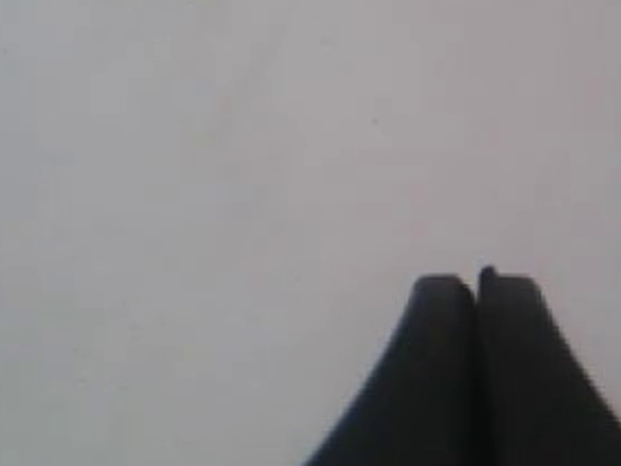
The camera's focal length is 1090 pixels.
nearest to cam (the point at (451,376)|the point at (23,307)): point at (451,376)
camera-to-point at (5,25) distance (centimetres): 32.5
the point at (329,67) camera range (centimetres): 29.6
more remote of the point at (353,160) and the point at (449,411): point at (353,160)
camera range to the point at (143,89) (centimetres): 30.2
